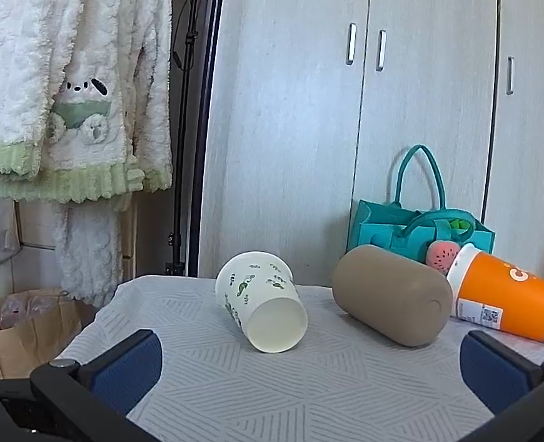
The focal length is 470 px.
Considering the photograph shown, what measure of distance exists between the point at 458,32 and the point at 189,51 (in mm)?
713

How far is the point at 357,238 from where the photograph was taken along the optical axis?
893 millimetres

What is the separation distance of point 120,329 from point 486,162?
1.01 m

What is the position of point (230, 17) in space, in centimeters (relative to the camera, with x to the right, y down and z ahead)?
(-9.9, -45.6, 97.9)

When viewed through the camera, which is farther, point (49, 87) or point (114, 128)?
point (114, 128)

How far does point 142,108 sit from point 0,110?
407mm

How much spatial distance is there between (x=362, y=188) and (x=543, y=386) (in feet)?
3.29

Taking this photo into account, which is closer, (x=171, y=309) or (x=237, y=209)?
(x=171, y=309)

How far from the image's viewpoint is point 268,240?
1.06 metres

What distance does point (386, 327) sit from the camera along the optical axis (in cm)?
39.9

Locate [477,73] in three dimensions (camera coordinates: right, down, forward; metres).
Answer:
(0.506, -0.371, 1.041)

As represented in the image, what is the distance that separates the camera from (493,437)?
6.3 cm

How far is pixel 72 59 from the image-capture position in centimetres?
64.5

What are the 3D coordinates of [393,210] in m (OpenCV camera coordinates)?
(0.264, -0.022, 0.994)

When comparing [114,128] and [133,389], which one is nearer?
[133,389]

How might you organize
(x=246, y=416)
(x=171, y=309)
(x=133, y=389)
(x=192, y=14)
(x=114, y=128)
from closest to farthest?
(x=133, y=389) → (x=246, y=416) → (x=171, y=309) → (x=114, y=128) → (x=192, y=14)

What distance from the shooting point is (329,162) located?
1.05m

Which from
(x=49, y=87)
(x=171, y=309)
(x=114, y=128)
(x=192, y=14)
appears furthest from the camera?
(x=192, y=14)

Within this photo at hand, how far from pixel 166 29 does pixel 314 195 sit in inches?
19.53

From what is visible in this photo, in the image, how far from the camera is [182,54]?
1.25m

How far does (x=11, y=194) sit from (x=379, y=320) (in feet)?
1.90

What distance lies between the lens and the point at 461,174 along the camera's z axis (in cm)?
107.6

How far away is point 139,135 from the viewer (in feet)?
3.08
